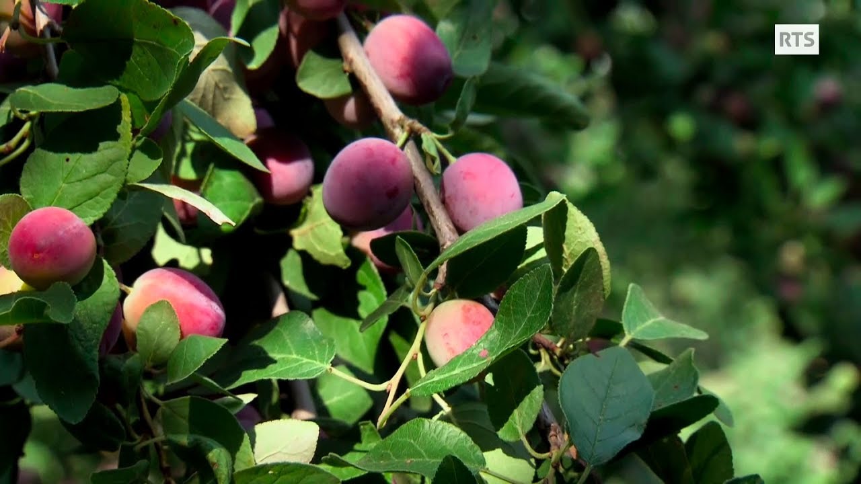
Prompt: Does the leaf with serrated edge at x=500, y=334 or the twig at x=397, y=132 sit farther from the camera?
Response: The twig.

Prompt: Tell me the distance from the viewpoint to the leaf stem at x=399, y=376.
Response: Roughly 0.550 m.

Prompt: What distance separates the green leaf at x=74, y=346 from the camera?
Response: Roughly 0.520 m.

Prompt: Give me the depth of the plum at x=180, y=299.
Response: Roughly 0.550 m.

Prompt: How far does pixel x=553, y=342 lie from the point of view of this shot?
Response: Roughly 0.582 m.

